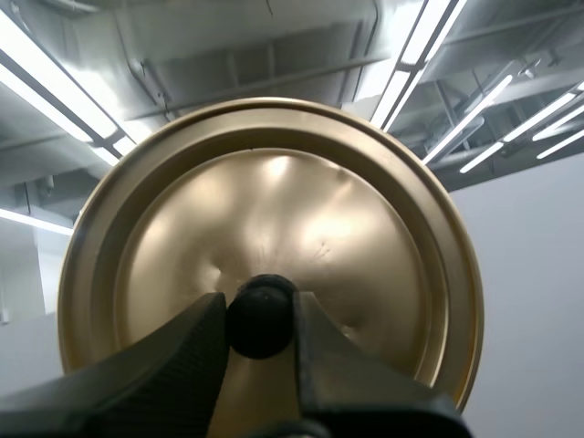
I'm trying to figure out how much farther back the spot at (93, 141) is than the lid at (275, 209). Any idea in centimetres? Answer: 185.6 centimetres
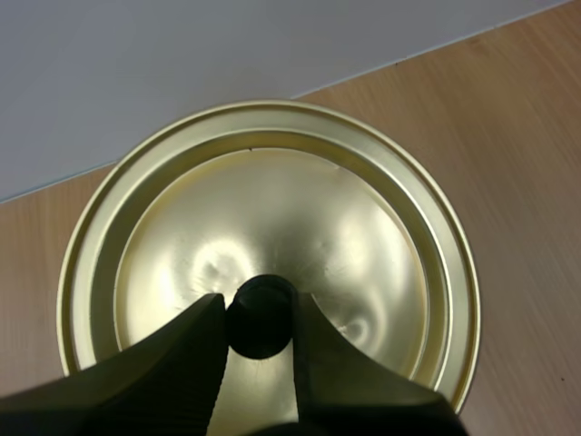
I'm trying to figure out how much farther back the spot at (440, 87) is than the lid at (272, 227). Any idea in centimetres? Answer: 12.4 centimetres
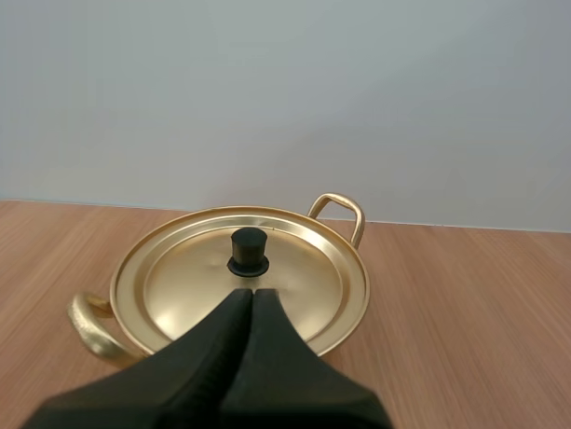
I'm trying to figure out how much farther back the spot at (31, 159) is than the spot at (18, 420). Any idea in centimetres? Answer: 19.5 centimetres
